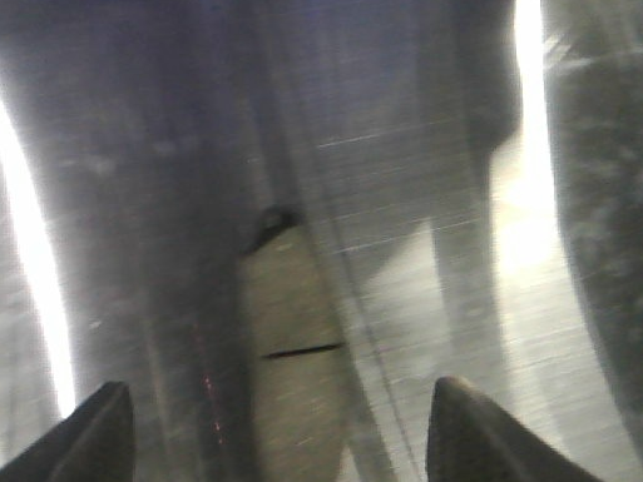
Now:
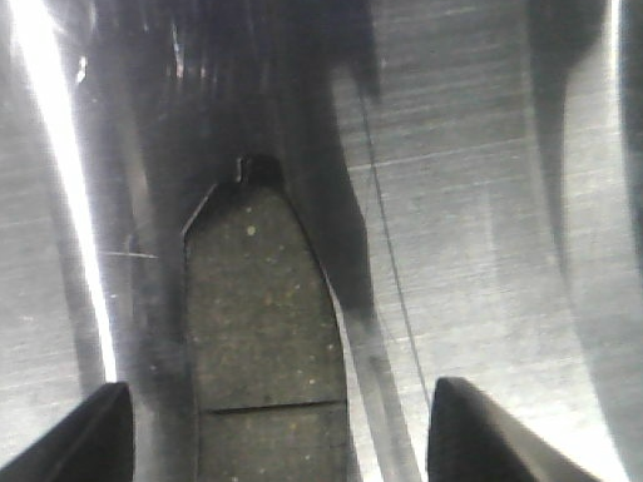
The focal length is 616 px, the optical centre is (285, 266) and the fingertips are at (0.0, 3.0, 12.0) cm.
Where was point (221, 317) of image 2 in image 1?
[266, 299]
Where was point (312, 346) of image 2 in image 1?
[325, 310]
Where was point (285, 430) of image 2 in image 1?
[309, 364]
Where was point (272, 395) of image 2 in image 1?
[300, 342]
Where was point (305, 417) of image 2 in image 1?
[322, 355]
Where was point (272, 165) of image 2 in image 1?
[290, 215]
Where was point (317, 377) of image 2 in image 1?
[329, 329]
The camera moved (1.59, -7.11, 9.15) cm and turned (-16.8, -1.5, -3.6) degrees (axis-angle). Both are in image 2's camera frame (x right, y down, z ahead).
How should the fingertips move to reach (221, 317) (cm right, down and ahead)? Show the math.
Match in image 1: (266, 299)
Lens distortion: small
With the camera's turn undone = (266, 299) rotated by (16.8, 1.5, 3.6) degrees = (286, 115)
Parallax in y = 115 - 317 = -202 px
Pixels from centre = 115 - 266 = -151 px
Depth = (focal length × move down - pixels from centre × move ahead) / parallax = (616 × (-7.11) - (-151) × 9.15) / (-202) = (-4379.76 - (-1381.65)) / (-202) = -2998.11 / (-202) = 14.8 cm
Right of the camera = (x - centre x) × depth / focal length = (221 - 285) × 14.8 / 616 = -1.5 cm
Down from the camera = (y - centre y) × depth / focal length = (317 - 266) × 14.8 / 616 = 1.2 cm
Offset = (right, down, depth) - fingertips = (-1.5, 1.2, 14.8) - (0.0, 3.0, 12.0) = (-1.5, -1.8, 2.8) cm
Between the fingers? no
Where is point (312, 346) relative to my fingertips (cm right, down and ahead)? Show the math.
Match in image 1: (325, 310)
Lens distortion: small
With the camera's turn undone = (325, 310) rotated by (16.8, 1.5, 3.6) degrees = (345, 130)
Parallax in y = 130 - 346 = -216 px
Pixels from centre = 130 - 266 = -136 px
Depth = (focal length × move down - pixels from centre × move ahead) / parallax = (616 × (-7.11) - (-136) × 9.15) / (-216) = (-4379.76 - (-1244.4)) / (-216) = -3135.36 / (-216) = 14.5 cm
Right of the camera = (x - centre x) × depth / focal length = (312 - 285) × 14.5 / 616 = 0.6 cm
Down from the camera = (y - centre y) × depth / focal length = (346 - 266) × 14.5 / 616 = 1.9 cm
Offset = (right, down, depth) - fingertips = (0.6, 1.9, 14.5) - (0.0, 3.0, 12.0) = (0.6, -1.1, 2.5) cm
Between the fingers? no
